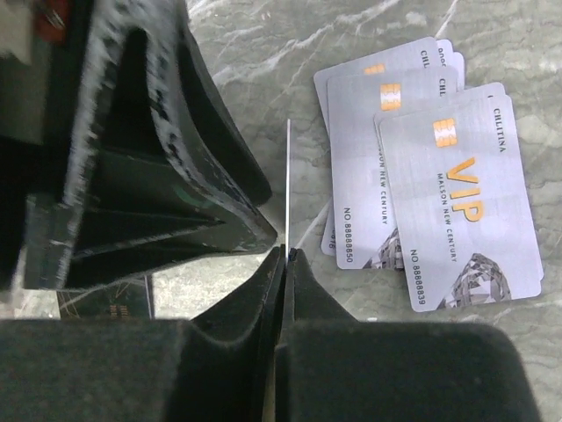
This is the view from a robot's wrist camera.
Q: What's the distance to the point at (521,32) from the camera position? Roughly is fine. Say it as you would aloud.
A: one hundred fifty-three millimetres
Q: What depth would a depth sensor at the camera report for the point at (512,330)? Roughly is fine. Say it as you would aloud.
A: one hundred sixty-four millimetres
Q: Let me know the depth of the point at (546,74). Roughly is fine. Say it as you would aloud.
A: one hundred fifty-three millimetres
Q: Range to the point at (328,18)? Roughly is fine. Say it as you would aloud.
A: one hundred seventy millimetres
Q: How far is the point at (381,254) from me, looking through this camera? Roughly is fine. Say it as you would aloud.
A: one hundred sixty-eight millimetres
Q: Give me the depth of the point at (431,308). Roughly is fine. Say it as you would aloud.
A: one hundred sixty-four millimetres
